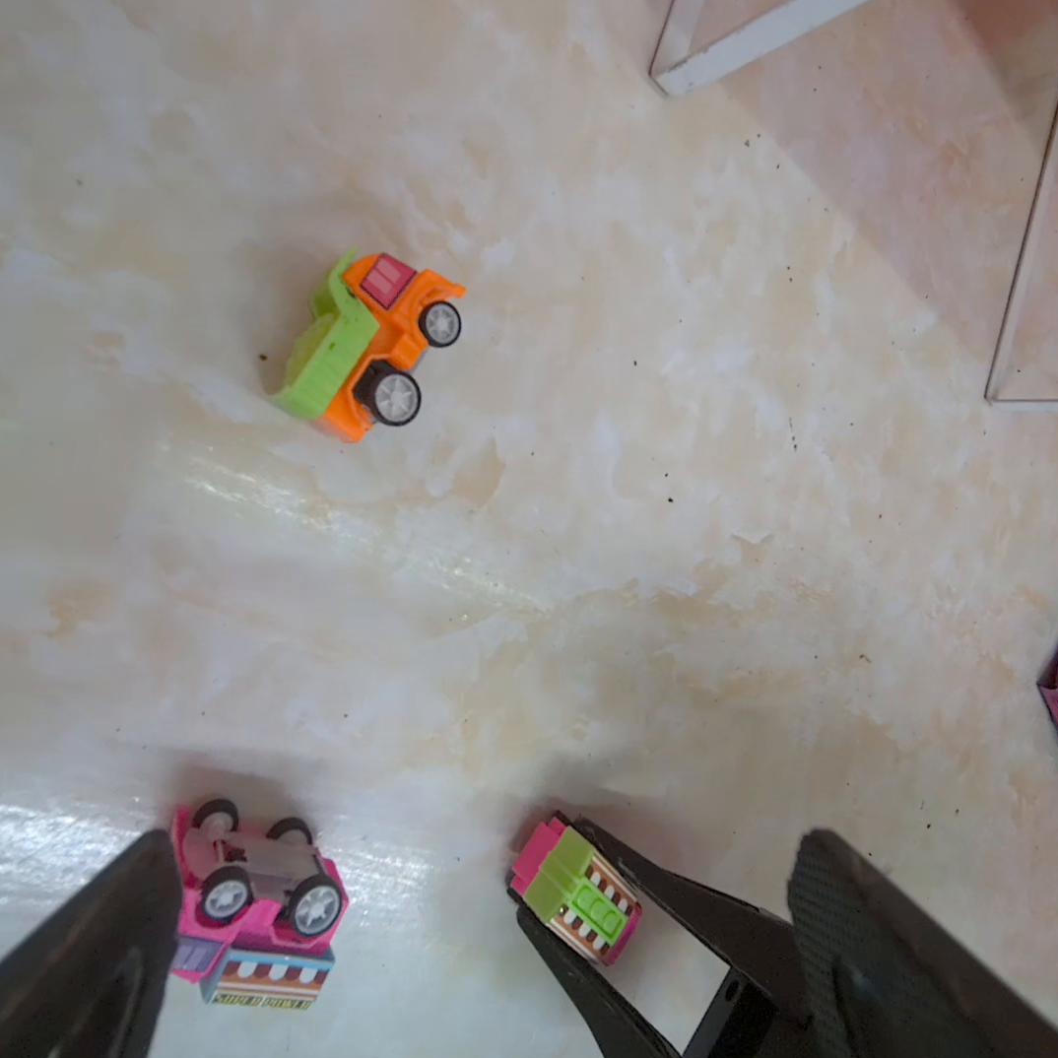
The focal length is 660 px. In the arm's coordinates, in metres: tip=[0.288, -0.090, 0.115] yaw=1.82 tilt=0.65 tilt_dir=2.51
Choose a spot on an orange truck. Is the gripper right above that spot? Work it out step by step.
Orange truck: at (382, 308)
Spot straight below the gripper: (290, 654)
Gap right in the picture: about 0.018 m
Gap up in the picture: about 0.085 m
Picture right, in the arm's axes = (cos(yaw), sin(yaw)) = (cos(1.82), sin(1.82)) = (-0.247, 0.969)
Picture up, in the arm's axes = (-sin(yaw), cos(yaw)) = (-0.969, -0.247)
Move = gap right * picture right + gap up * picture up = 0.018 * (-0.247, 0.969) + 0.085 * (-0.969, -0.247) = (-0.087, -0.004) m
New position = tip + move = (0.288, -0.090) + (-0.087, -0.004) = (0.201, -0.094) m
Length of the move = sqrt((-0.087)^2 + (-0.004)^2) = 0.087 m
Lined up (within 0.02 m)? 0.087 >= 0.02, so no
